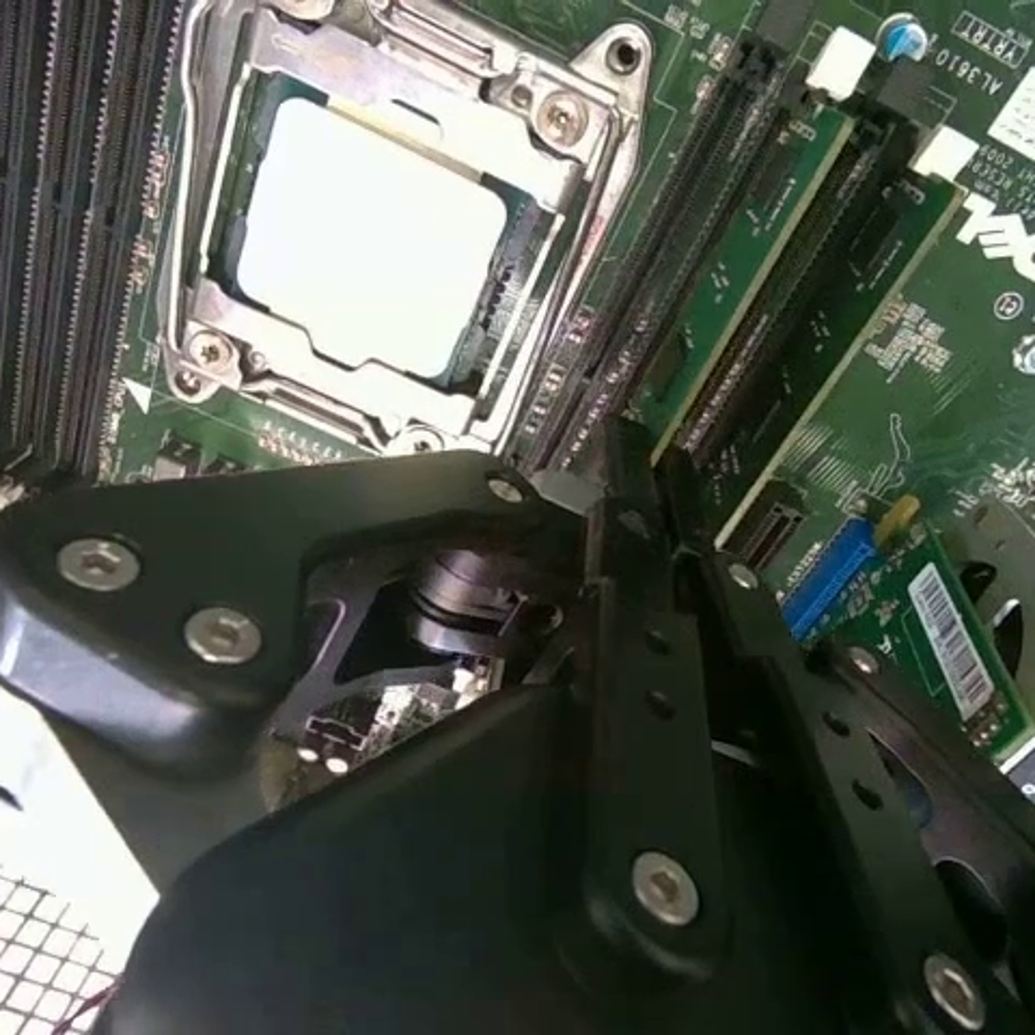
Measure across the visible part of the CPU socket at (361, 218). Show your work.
True span ≈ 7.7 cm
Edges: (184, 194), (598, 251)
Apparent span = √((598 − 184)² + (251 − 194)²) = 418 px
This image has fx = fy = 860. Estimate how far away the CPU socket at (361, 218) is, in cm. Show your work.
Distance from the camera = focal length × true span ÷ apparent span = 860 × 7.7 ÷ 418 = 15.8 cm
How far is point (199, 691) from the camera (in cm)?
6.9
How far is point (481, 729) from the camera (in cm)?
8.2
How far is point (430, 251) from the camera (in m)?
0.155
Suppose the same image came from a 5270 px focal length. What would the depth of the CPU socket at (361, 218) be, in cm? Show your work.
Distance from the camera = focal length × true span ÷ apparent span = 5270 × 7.7 ÷ 418 = 97.1 cm
